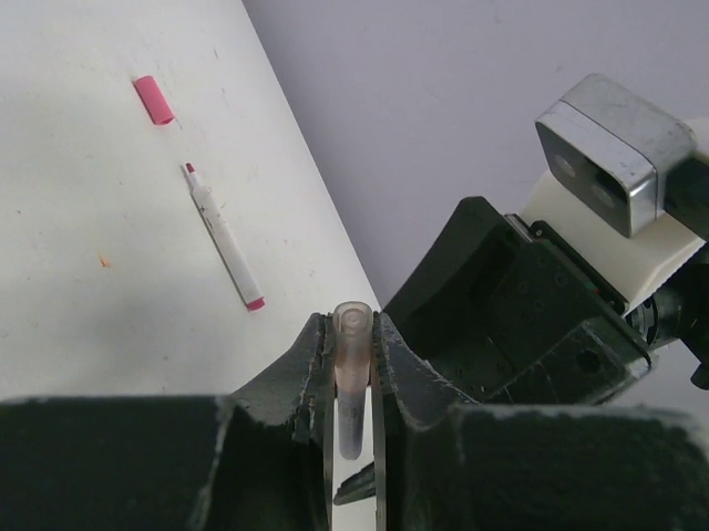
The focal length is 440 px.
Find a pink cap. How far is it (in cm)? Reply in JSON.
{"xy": [146, 85], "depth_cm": 28.5}
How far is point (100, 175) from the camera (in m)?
0.229
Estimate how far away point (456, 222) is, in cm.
18.5
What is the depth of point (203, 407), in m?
0.034
